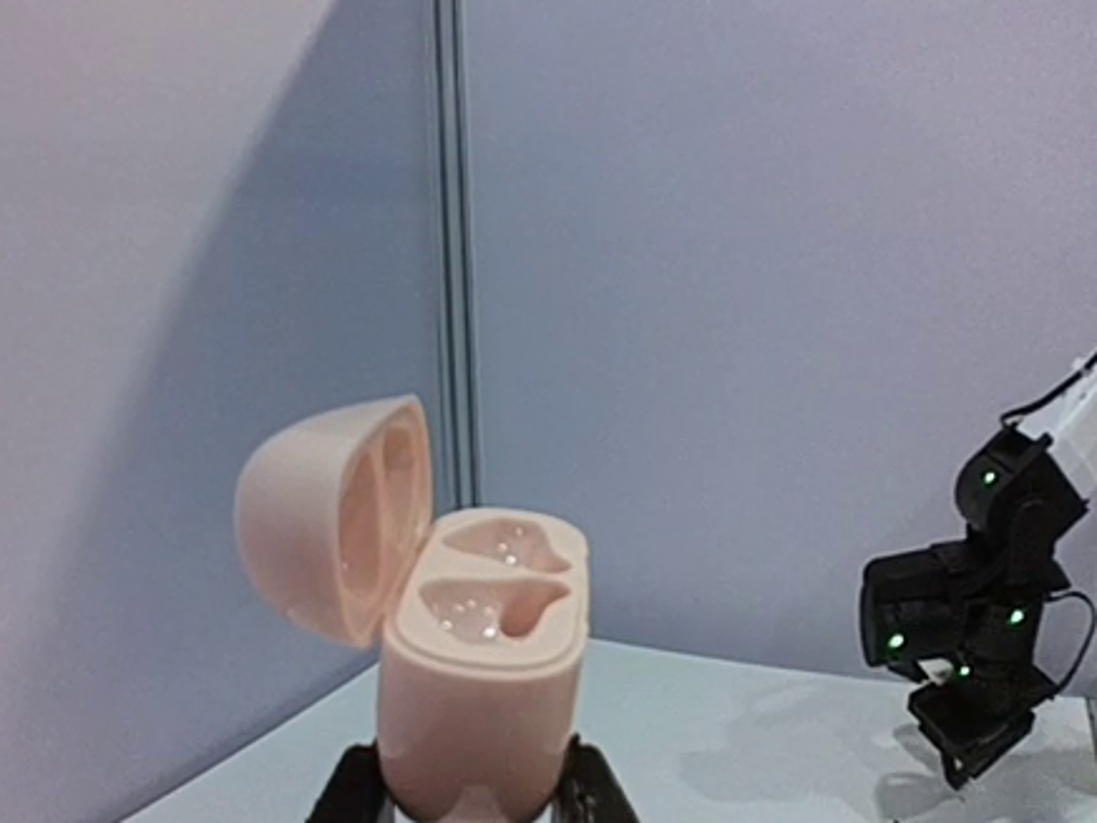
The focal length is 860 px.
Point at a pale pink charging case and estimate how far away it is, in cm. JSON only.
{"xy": [471, 597], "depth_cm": 9.0}
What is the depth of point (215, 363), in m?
0.680
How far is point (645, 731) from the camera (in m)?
0.692
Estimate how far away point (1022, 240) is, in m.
0.676
